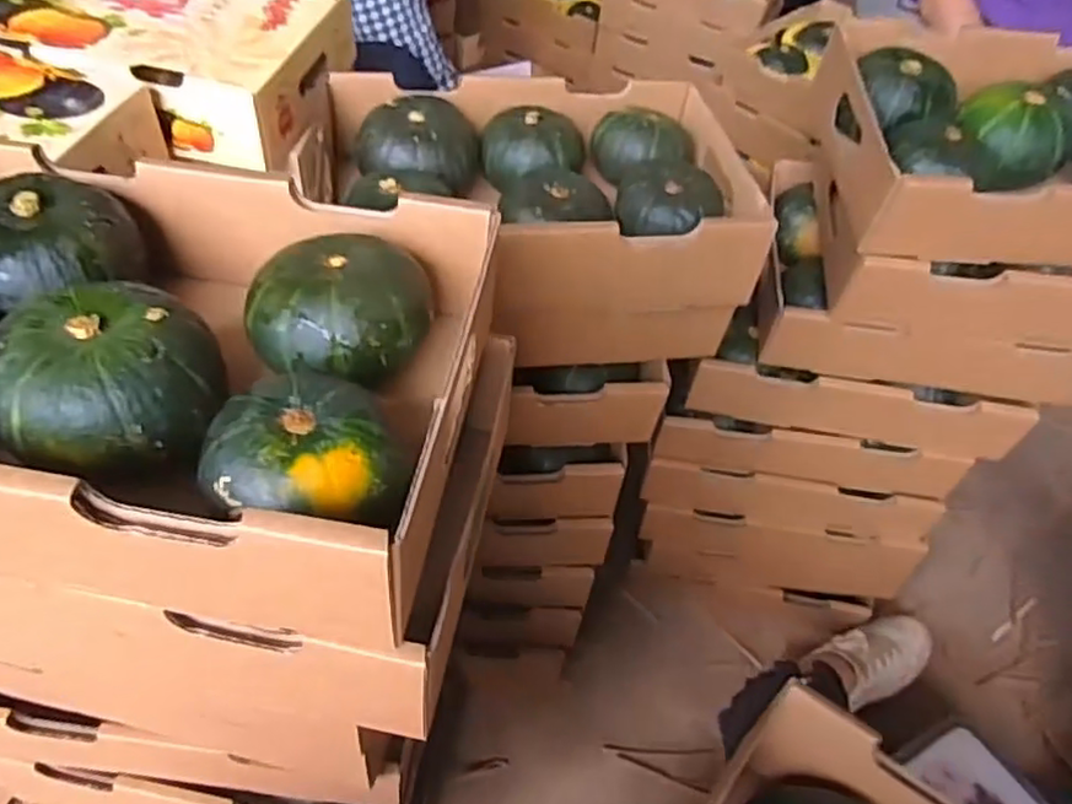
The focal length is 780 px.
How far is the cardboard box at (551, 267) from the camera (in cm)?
61.9
